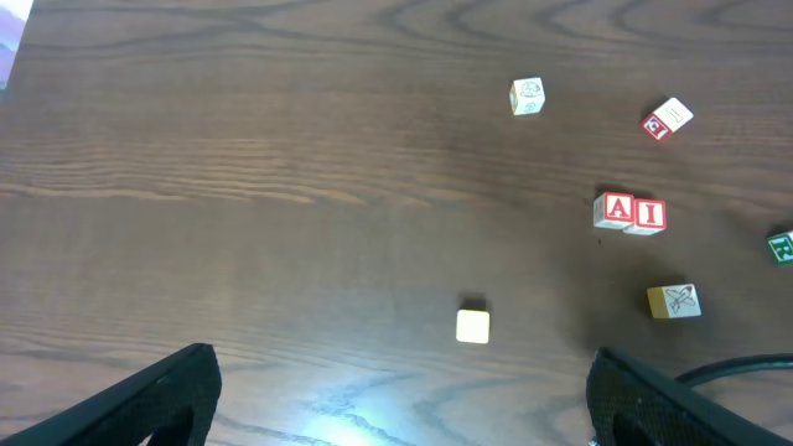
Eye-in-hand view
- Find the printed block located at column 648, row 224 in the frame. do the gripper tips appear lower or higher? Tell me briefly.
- In the frame, the gripper tips appear lower than the printed block located at column 648, row 224.
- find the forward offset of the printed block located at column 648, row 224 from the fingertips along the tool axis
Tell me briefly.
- Close to 287 mm.
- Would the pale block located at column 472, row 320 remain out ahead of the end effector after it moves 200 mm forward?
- Yep.
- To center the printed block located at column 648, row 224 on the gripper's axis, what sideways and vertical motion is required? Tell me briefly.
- Go 248 mm right and 105 mm down.
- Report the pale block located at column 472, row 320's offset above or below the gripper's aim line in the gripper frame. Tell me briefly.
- It's 186 mm down in the gripper's frame.
